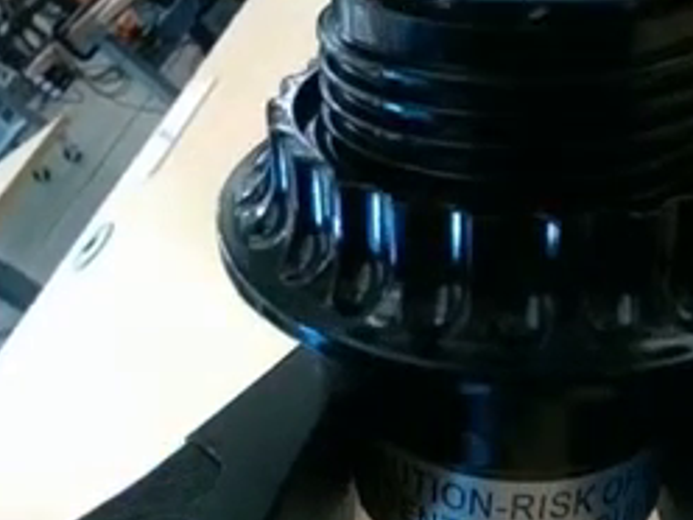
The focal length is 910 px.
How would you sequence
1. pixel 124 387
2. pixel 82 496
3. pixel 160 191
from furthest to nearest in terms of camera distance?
pixel 160 191
pixel 124 387
pixel 82 496

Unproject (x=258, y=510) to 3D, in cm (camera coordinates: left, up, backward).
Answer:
(0.6, -1.7, -6.4)

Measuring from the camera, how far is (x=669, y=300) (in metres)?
0.070

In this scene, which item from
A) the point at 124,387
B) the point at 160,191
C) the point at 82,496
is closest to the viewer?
the point at 82,496

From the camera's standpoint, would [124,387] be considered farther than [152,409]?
Yes

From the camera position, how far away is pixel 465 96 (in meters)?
0.070

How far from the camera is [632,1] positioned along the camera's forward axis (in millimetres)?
69

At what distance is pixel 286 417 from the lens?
0.080m

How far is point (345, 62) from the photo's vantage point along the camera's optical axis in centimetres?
7.7

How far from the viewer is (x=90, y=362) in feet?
2.872

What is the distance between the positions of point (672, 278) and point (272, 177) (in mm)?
38

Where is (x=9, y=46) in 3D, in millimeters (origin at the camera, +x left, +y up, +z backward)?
(1338, 861, -3717)

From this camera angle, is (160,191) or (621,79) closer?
(621,79)

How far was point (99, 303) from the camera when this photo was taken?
3.243ft

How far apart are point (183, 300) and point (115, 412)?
0.111 m

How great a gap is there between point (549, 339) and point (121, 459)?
65.2 cm

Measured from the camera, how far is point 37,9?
3686 mm

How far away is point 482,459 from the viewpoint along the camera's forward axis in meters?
0.081

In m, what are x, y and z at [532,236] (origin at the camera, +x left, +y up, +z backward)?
(-0.015, 0.002, -0.070)

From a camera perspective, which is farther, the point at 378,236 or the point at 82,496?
the point at 82,496

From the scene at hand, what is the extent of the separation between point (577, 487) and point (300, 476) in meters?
0.027

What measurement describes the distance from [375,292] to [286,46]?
108.1 cm
